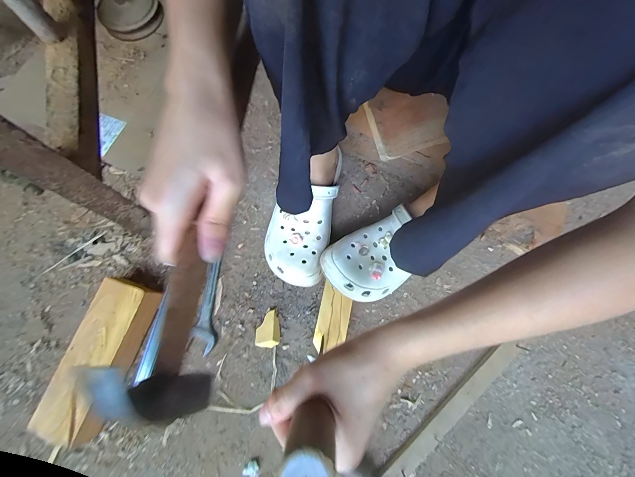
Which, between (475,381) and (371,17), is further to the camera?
(475,381)

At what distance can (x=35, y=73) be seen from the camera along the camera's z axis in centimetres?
53.6

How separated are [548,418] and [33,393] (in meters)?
0.75

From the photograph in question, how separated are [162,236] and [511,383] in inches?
19.68

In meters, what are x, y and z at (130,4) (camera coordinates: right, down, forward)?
(-0.263, -0.328, 0.404)

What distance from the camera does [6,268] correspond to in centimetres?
45.9

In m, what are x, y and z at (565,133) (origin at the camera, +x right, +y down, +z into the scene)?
(0.097, -0.041, 0.113)

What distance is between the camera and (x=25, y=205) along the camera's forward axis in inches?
19.13

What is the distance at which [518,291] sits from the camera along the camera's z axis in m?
0.20

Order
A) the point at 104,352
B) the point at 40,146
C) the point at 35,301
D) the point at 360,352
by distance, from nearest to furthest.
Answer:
the point at 360,352 < the point at 40,146 < the point at 104,352 < the point at 35,301

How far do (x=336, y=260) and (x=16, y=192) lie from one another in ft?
1.80

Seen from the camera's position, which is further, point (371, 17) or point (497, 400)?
point (497, 400)

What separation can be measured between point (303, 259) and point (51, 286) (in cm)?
40.4

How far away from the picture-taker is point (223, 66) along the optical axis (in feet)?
0.67

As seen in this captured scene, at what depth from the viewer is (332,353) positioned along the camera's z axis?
22.2 centimetres

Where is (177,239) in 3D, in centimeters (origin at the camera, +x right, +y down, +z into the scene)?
(-9.7, 0.1, 19.9)

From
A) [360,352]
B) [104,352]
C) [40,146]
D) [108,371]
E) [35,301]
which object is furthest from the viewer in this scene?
[35,301]

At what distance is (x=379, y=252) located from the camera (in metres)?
0.40

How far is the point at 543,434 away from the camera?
0.40m

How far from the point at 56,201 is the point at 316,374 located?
54.5cm

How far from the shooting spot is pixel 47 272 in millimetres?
459

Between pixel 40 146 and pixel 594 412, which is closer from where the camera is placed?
pixel 40 146

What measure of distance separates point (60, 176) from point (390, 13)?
338 mm
